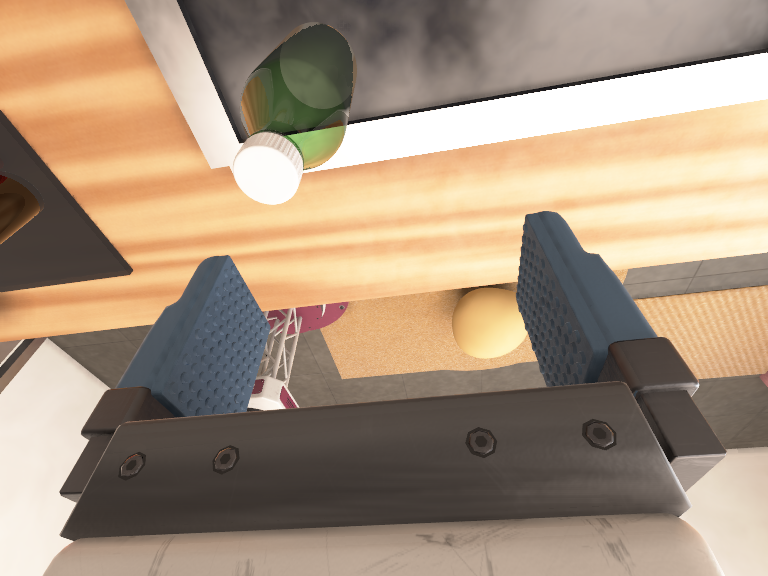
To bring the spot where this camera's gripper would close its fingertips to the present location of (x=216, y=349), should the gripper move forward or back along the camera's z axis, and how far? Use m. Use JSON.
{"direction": "back", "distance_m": 0.022}

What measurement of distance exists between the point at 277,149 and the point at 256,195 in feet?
0.092

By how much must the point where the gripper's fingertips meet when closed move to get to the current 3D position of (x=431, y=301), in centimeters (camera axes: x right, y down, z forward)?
(23.4, 7.0, 170.0)

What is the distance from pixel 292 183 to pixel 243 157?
0.025 m

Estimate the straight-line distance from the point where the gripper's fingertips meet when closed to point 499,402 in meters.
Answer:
0.075

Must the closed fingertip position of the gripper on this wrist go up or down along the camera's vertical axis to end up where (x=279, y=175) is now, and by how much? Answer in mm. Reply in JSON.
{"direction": "up", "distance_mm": 52}

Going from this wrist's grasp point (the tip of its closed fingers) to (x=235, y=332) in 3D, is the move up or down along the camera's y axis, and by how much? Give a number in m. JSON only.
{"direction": "down", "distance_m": 0.018}

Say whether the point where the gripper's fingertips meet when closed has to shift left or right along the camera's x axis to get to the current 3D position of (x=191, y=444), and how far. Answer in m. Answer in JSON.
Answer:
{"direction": "left", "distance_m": 0.034}

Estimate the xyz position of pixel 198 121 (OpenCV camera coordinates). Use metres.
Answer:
(-0.176, -0.158, 0.354)

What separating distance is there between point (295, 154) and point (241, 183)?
0.100ft

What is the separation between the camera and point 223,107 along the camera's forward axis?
34.5 centimetres

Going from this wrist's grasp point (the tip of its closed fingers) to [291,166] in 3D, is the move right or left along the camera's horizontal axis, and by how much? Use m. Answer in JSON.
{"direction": "left", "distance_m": 0.043}

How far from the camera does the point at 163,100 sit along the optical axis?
0.365 m

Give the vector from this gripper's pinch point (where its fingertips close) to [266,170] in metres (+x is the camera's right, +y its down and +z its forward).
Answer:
(-0.056, -0.054, 0.050)

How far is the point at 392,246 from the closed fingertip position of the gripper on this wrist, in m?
0.360

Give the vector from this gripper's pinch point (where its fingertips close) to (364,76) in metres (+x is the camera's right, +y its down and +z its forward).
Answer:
(-0.016, -0.187, 0.205)

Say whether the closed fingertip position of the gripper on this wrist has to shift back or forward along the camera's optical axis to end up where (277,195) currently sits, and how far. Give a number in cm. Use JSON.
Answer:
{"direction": "forward", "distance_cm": 6.0}

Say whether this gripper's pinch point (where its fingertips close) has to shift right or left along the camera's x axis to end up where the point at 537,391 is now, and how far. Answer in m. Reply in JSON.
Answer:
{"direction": "right", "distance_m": 0.028}

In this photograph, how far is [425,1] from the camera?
0.299 meters

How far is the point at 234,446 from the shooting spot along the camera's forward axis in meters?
0.066
